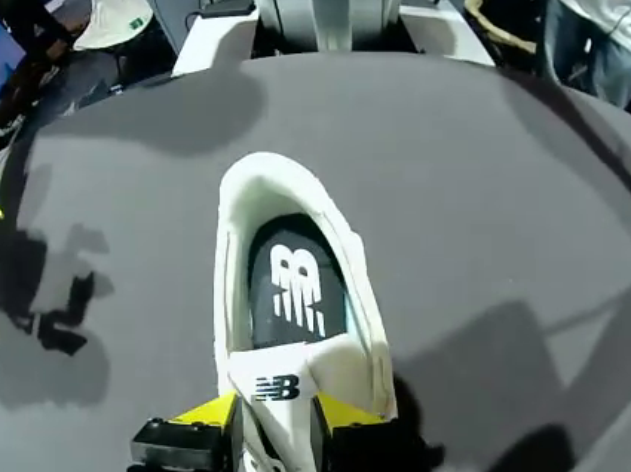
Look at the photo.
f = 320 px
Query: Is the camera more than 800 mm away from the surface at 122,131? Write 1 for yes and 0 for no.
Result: 0
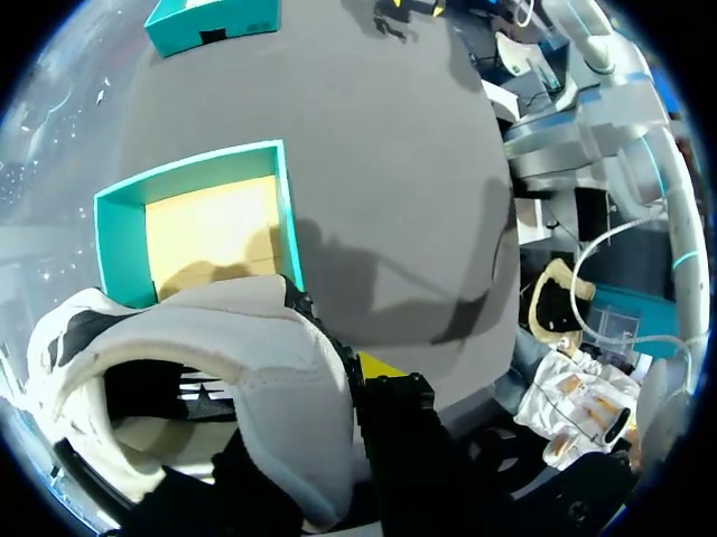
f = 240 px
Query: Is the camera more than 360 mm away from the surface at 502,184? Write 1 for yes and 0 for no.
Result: 1
